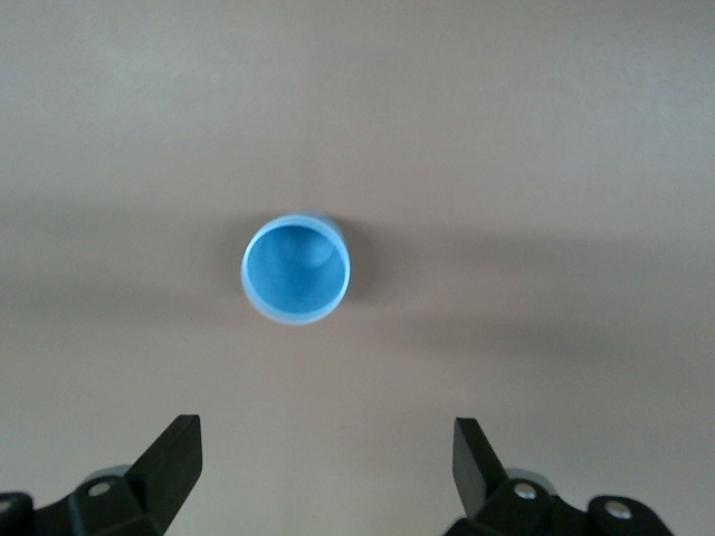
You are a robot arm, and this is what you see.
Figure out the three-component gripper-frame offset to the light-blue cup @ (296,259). left: 4.7 centimetres, then up: 4.0 centimetres, then forward: 25.3 centimetres
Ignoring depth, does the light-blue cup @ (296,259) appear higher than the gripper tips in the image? yes
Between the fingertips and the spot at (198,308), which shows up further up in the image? the spot at (198,308)
